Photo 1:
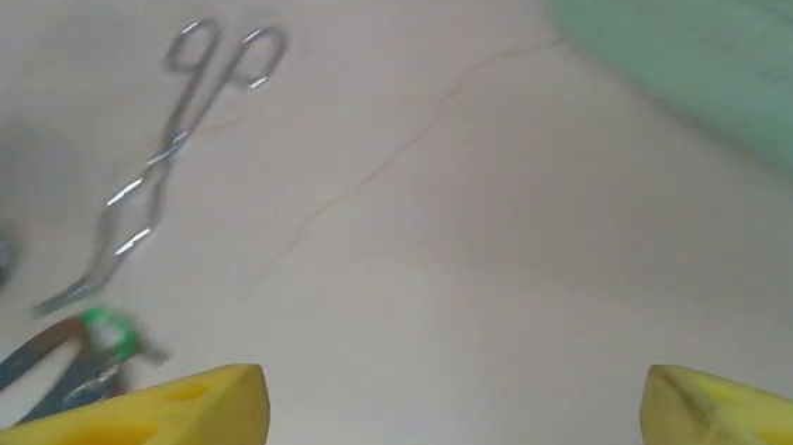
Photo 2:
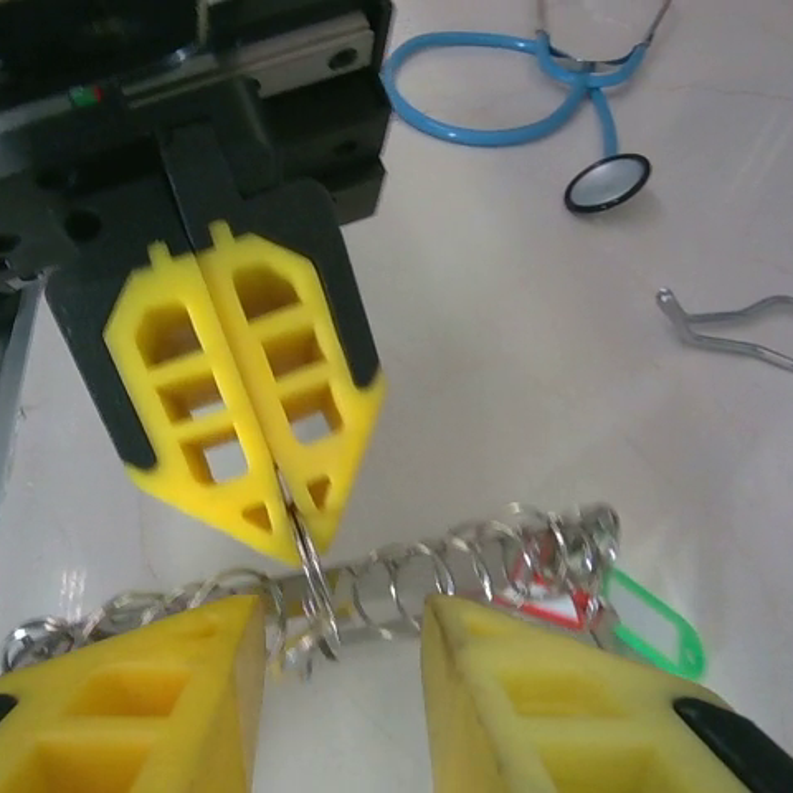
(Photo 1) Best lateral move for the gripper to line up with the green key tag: left.
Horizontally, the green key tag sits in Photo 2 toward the right.
